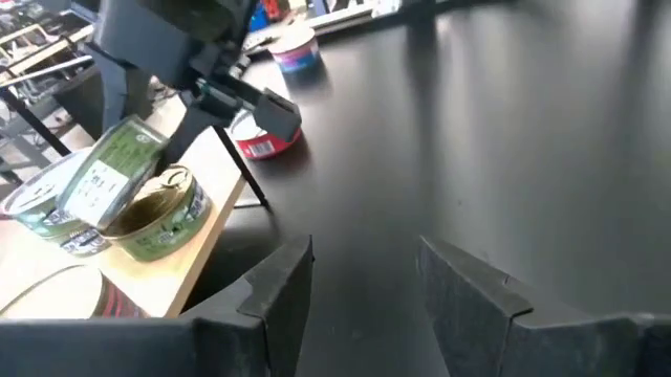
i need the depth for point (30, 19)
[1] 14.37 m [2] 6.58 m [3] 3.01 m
[3]
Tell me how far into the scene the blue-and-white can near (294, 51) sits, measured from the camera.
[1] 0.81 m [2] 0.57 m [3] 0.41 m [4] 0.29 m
[2]
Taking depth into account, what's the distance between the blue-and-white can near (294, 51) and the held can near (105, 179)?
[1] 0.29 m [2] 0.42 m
[2]
